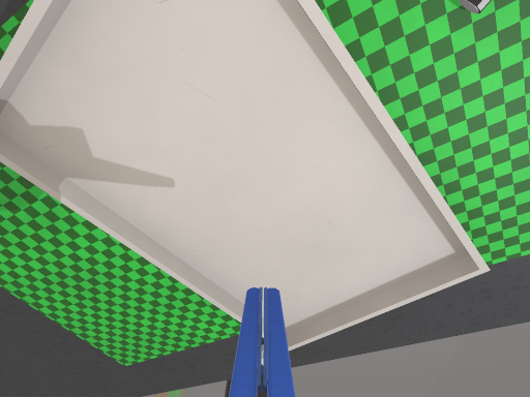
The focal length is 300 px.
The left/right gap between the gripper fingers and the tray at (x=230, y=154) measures 1.9 centimeters left.
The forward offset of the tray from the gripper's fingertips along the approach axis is 6.6 centimeters.
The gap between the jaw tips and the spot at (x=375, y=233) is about 9.7 centimeters.
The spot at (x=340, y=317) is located 13.4 centimeters from the end effector's fingertips.
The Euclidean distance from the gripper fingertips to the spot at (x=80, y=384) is 35.2 centimeters.
